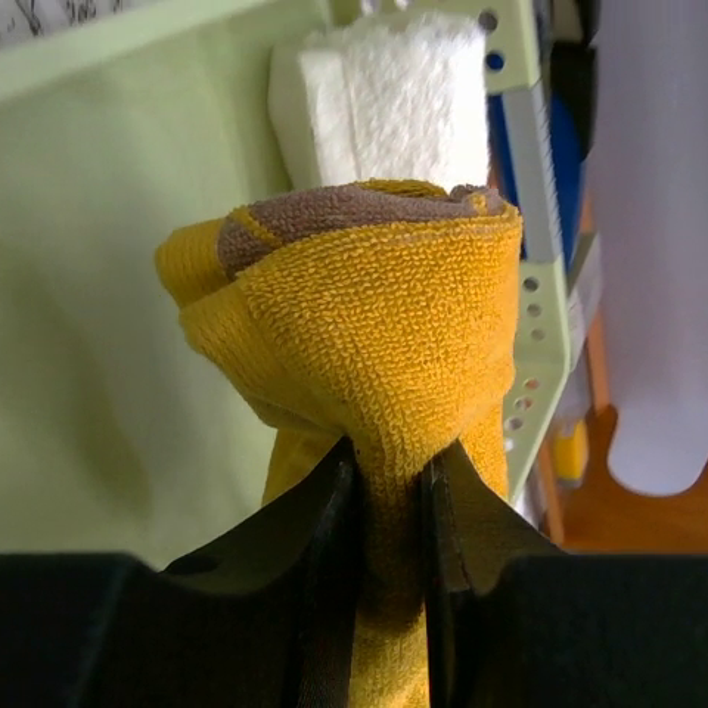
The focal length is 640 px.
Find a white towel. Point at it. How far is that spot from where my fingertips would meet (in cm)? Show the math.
Where the fingertips would meet: at (394, 441), depth ≈ 14.9 cm
White towel: at (379, 81), depth ≈ 21.0 cm
Forward = object depth − fingertip depth = 21.0 − 14.9 = 6.1 cm
Right of the fingertips ≈ -0.8 cm
Down from the fingertips ≈ -11.1 cm
Distance = √(forward² + right² + down²) = √(6.1² + (-0.8)² + (-11.1)²) = 12.7 cm
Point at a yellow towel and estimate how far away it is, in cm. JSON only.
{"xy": [344, 286], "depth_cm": 11.3}
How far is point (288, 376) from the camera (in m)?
0.115
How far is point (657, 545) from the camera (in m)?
0.554
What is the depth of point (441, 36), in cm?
21.0
